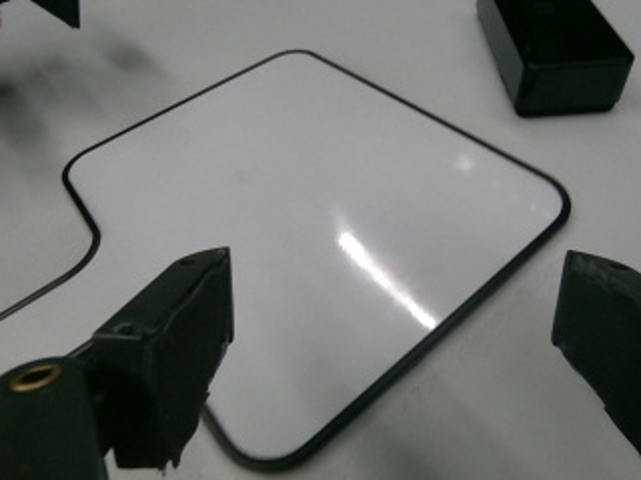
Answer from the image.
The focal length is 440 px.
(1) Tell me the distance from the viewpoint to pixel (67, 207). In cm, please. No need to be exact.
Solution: 22 cm
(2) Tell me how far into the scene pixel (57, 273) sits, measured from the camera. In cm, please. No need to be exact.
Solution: 20 cm
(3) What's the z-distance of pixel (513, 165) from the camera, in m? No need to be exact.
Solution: 0.19 m
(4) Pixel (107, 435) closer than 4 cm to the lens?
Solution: nope
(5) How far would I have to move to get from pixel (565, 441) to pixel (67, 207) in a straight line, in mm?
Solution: 233 mm
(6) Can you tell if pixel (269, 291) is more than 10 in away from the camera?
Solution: nope
